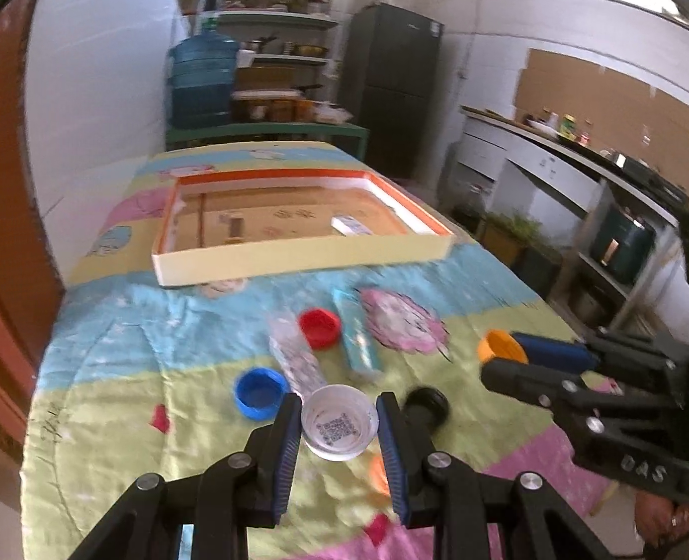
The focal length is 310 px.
Distance from camera to the surface at x=380, y=507: does it exceed 10 inches? -> nope
At what distance from the camera does the surface at x=289, y=301 appear? -> 9.5 inches
camera to the surface at x=377, y=141 distance pls -> 86.8 inches
please estimate depth for the surface at x=287, y=221 -> 13.8 inches
how far apart the surface at x=380, y=507 and the surface at x=289, y=301 -> 6.5 inches
